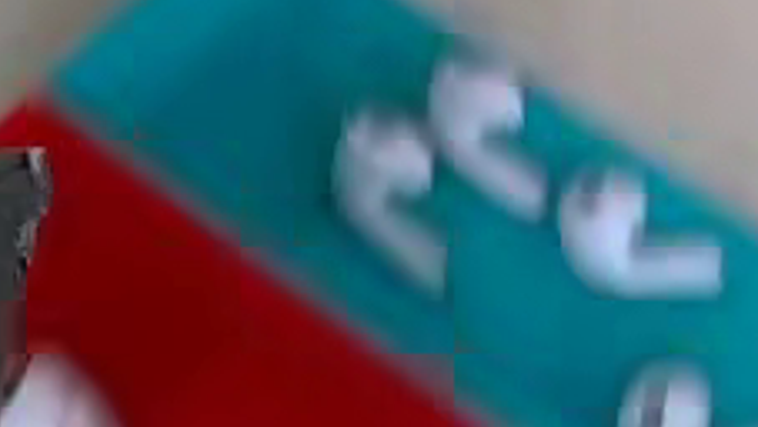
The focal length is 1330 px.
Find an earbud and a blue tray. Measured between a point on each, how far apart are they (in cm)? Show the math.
Earbud: pixel (612, 255), depth ≈ 23.1 cm
Blue tray: pixel (302, 55), depth ≈ 25.0 cm
Offset across the image ≈ 6.6 cm
Depth offset = 25.0 − 23.1 = 1.9 cm
Total distance = √(offset across the image² + depth offset²) = √(6.6² + 1.9²) = 6.9 cm
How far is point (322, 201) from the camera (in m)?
0.234
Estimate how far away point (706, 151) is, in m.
0.261
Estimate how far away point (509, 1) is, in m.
0.274
